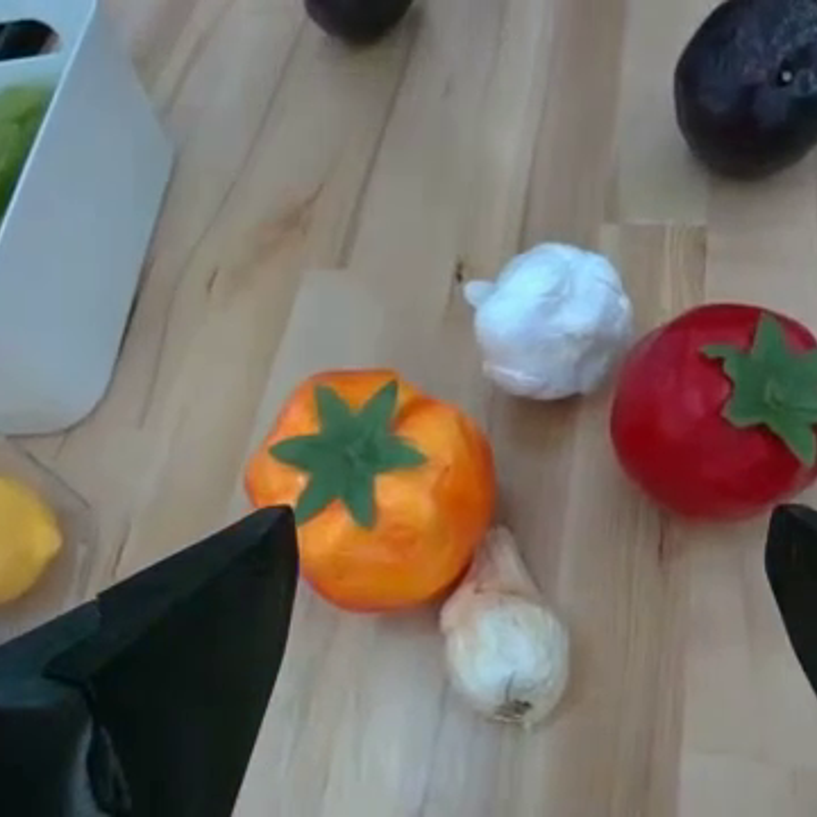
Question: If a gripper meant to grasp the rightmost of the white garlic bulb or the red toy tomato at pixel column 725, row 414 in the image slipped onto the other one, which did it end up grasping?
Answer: The white garlic bulb

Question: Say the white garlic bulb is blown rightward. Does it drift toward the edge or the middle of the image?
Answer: The edge

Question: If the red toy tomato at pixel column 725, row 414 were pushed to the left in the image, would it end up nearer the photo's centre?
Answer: Yes

